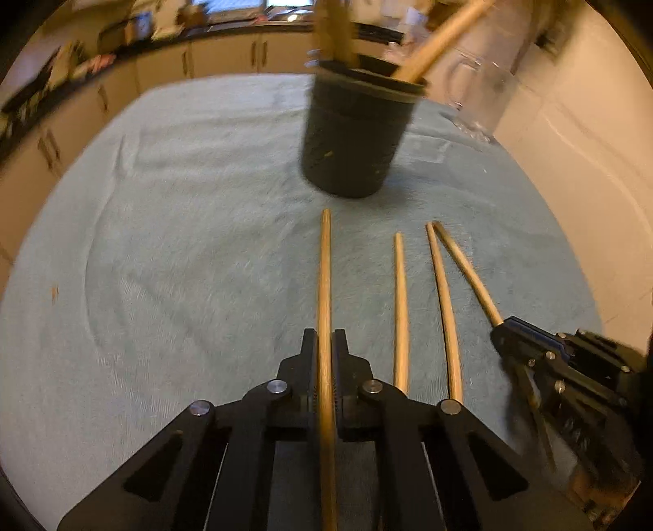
From the camera's viewpoint, the farther of the blue-green cloth near (170, 254) and the spot at (484, 226) is the spot at (484, 226).
Of the spot at (448, 395) and the dark perforated holder near (355, 135), the more distant from the viewpoint is the dark perforated holder near (355, 135).
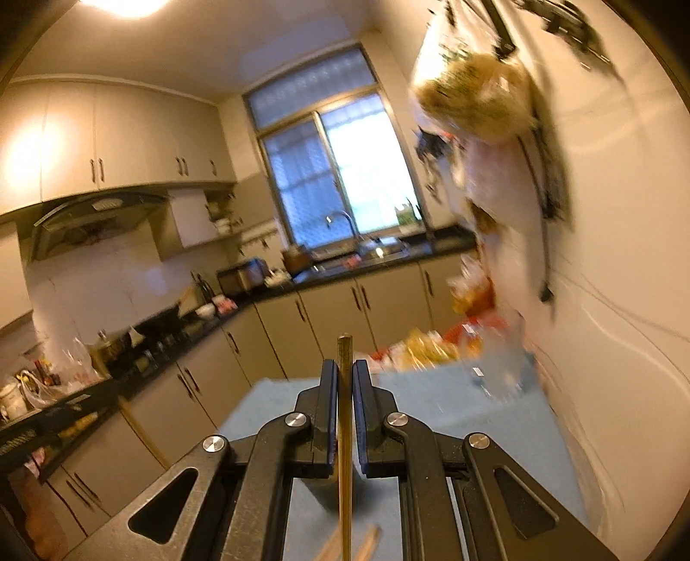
From the camera's viewpoint, the farther of the mug near (500, 367) and the spot at (337, 506) is the mug near (500, 367).
Of the spot at (329, 251) and the spot at (178, 235), the more distant from the viewpoint is the spot at (329, 251).
